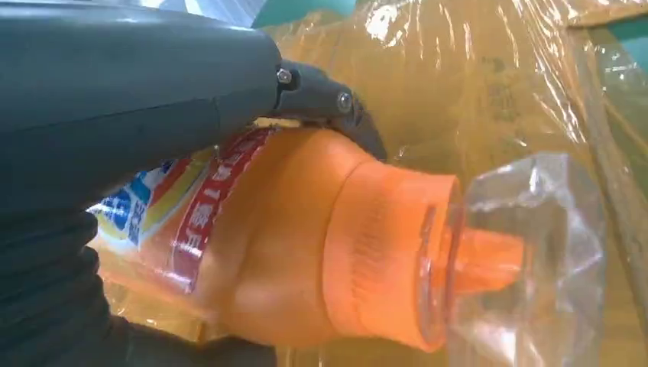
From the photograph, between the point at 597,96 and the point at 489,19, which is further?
the point at 489,19

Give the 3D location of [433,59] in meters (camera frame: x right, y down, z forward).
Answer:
(0.063, -0.076, 0.197)

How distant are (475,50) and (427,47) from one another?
2.9 cm

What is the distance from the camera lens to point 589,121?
13.8cm

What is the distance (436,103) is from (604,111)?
0.072m

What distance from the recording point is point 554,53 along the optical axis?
166mm

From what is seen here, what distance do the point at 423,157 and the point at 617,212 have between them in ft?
0.253

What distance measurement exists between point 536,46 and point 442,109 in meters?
0.061

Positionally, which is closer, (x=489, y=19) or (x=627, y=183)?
(x=627, y=183)

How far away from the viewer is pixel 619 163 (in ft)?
0.405

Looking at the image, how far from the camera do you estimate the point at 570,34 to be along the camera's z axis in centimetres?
17.1

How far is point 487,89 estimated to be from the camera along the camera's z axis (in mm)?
170

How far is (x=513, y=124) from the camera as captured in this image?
0.502 feet

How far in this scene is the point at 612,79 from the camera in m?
0.146

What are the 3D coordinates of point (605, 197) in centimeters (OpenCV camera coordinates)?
(10.1, 0.4, 11.8)

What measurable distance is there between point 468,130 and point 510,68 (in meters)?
0.045

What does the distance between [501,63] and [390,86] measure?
0.061m

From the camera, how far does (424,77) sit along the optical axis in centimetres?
19.2

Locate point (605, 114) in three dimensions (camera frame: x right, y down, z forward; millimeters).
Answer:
(118, -30, 138)

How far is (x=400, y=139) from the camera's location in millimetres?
176
